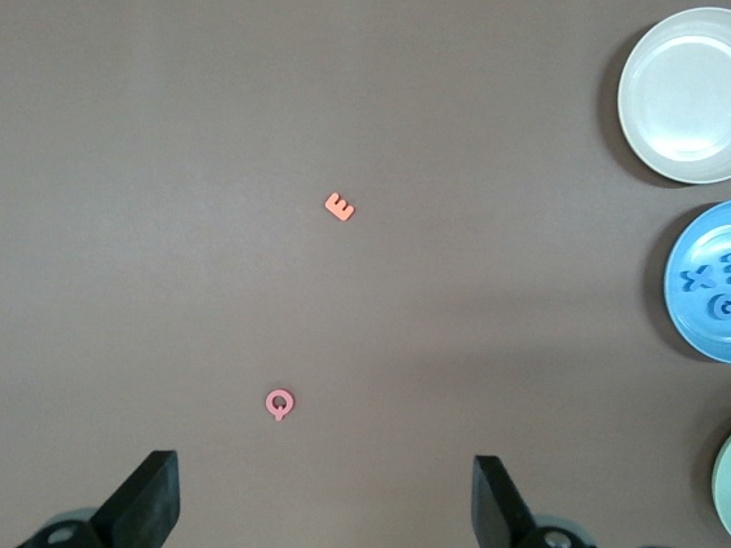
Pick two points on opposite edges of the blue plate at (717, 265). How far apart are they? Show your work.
Real span ≈ 18.3 cm
Edge pixels: (715, 206), (715, 358)
Span in pixels = 358 - 206 = 152 px
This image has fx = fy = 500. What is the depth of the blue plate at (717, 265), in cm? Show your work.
Distance = focal length × real span / span in pixels = 500 × 18.3 / 152 = 60.2 cm
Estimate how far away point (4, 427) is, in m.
0.622
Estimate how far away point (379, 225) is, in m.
0.606
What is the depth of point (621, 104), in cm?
58.1
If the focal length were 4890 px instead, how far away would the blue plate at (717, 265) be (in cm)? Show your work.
Distance = focal length × real span / span in pixels = 4890 × 18.3 / 152 = 588.7 cm
